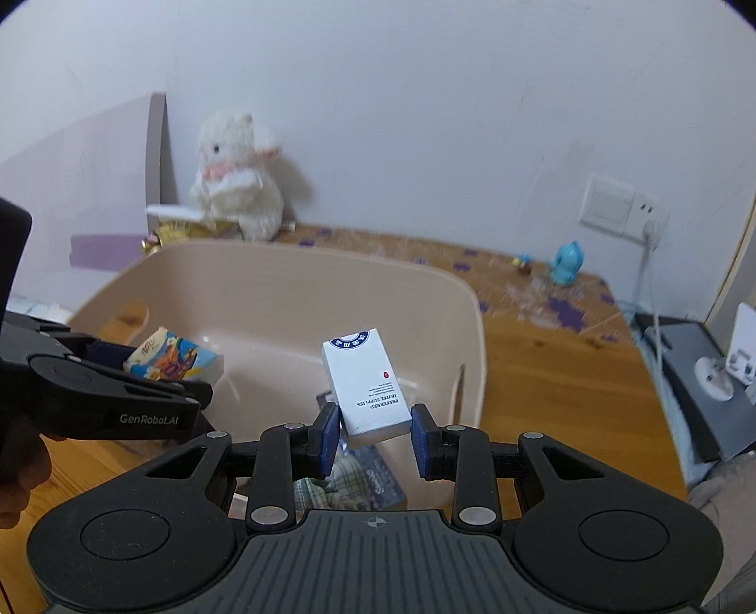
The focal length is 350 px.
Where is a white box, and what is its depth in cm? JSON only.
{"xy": [358, 367], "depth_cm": 15.6}
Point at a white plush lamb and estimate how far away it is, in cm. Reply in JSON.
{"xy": [235, 186], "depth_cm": 45.8}
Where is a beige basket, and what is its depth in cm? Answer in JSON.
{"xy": [263, 305], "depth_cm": 32.1}
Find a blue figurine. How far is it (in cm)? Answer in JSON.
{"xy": [568, 260], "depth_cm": 47.5}
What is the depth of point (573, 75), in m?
0.36
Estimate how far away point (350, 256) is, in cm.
27.7
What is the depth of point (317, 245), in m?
0.55
